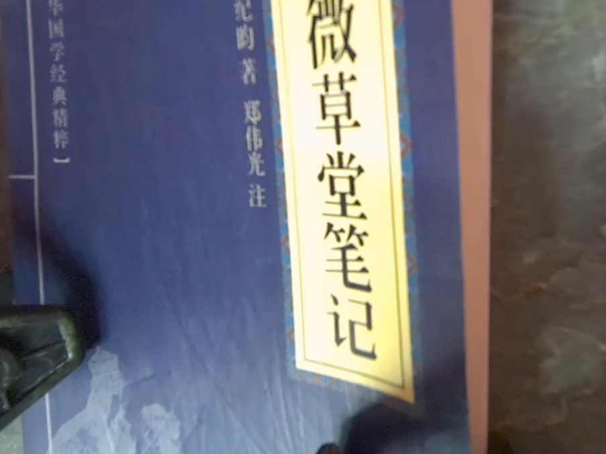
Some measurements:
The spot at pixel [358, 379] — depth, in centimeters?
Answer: 9.2 cm
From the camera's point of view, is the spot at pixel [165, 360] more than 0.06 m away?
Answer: yes
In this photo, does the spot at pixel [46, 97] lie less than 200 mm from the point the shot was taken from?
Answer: yes
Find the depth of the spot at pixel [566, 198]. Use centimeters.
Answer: 8.0 cm
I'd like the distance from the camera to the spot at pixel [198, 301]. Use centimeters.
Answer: 11.9 cm
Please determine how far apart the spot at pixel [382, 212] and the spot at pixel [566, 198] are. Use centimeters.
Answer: 3.7 cm
